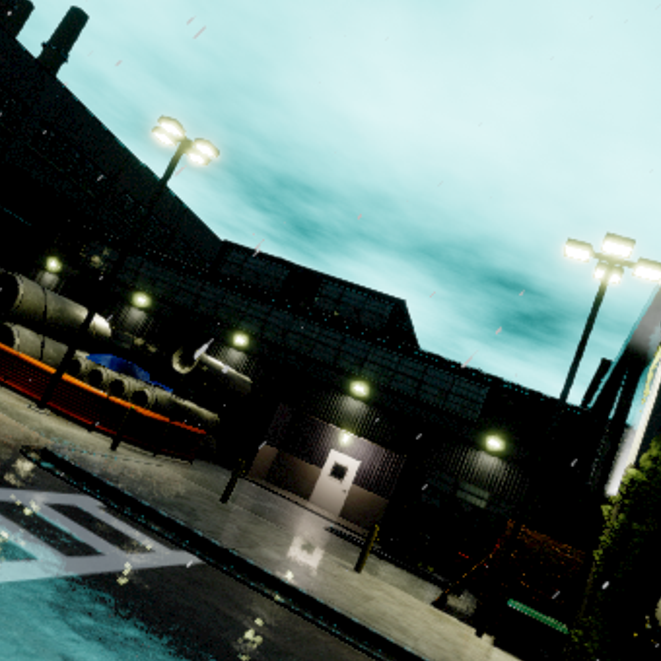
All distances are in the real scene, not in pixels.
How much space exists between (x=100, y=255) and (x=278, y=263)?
9.31 meters

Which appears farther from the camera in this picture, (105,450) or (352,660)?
(105,450)

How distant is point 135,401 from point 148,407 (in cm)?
86

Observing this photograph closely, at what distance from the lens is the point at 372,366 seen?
26.8 metres

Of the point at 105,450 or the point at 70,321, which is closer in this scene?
the point at 105,450

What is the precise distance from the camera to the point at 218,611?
9.19 meters

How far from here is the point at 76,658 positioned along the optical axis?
613 cm

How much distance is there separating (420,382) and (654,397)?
1217cm

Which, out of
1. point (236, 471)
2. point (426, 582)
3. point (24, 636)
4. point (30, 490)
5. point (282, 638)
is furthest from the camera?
point (426, 582)

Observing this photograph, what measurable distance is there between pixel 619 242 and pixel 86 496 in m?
13.1

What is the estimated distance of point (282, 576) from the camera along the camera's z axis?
11.6 meters

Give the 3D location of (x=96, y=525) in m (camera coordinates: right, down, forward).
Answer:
(-3.91, 3.28, 10.70)

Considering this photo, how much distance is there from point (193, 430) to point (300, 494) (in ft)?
25.4

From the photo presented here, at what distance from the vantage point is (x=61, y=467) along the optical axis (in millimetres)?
13322

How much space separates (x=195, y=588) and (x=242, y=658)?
2.13 meters

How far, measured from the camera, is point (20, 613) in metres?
6.52

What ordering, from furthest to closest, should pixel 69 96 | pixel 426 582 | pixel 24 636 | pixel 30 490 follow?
pixel 69 96 → pixel 426 582 → pixel 30 490 → pixel 24 636

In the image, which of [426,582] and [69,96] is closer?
[426,582]

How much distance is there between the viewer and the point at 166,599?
28.6 ft

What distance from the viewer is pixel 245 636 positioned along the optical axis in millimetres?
8665

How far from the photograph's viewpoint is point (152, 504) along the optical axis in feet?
41.9

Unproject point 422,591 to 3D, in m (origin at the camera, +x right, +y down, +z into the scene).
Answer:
(2.68, 7.46, 17.98)

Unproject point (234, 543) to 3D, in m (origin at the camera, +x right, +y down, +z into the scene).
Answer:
(-1.90, 4.26, 12.69)
